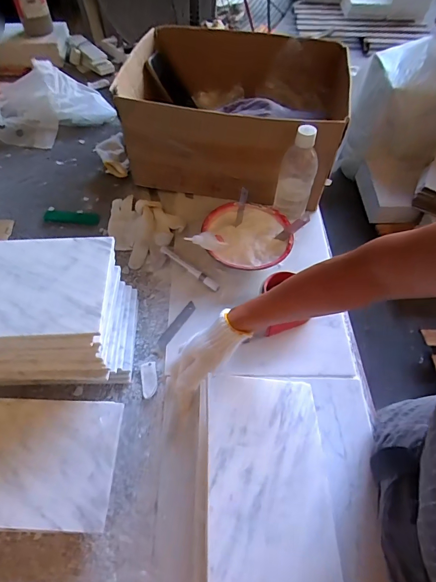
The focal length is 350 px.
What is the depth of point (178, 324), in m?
0.624
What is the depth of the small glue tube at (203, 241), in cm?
64.3
